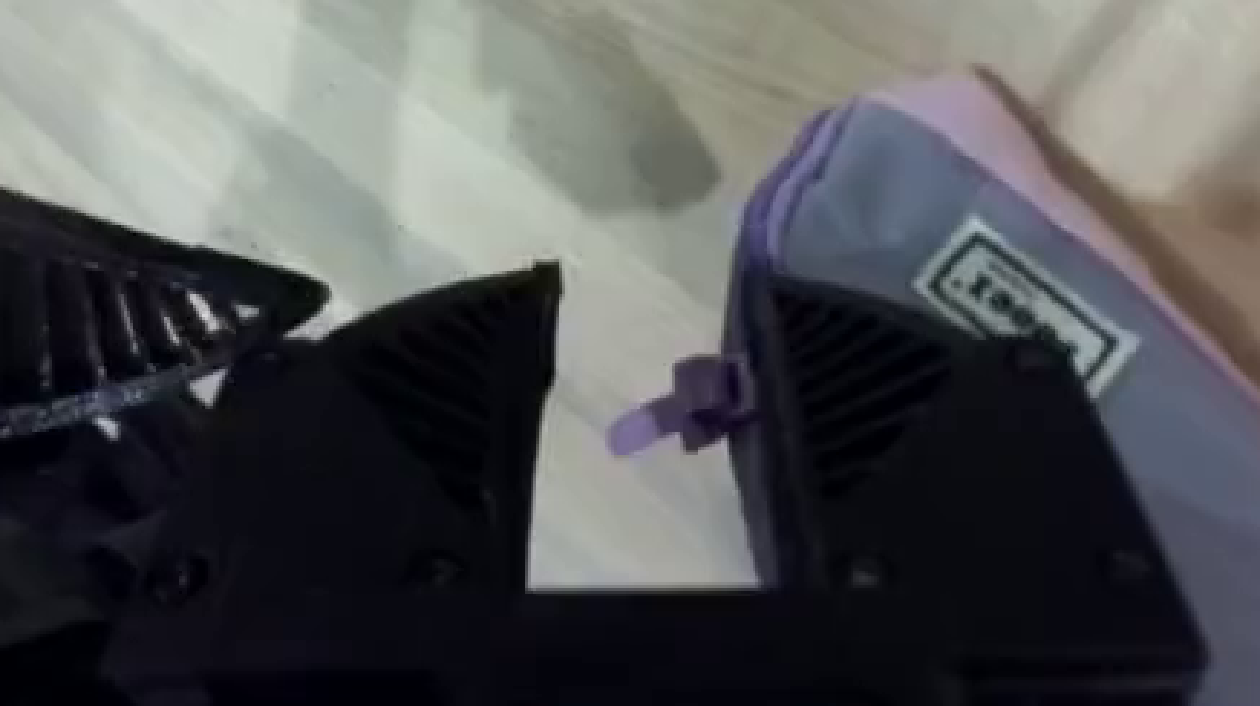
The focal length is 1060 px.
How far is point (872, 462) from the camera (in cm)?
13.0
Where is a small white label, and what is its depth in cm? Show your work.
Location: (984, 283)
Edge pixels: (940, 251), (1111, 378)
Size in the image = sqrt((1111 - 940)**2 + (378 - 251)**2) = 213 px
Actual size ~ 3.9 cm
Distance from the camera = focal length * actual size / size in the image = 1060 * 3.9 / 213 = 19.4 cm
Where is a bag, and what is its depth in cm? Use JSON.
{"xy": [912, 208], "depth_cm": 21.6}
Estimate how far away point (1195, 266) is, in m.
0.235
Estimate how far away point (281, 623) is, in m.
0.102
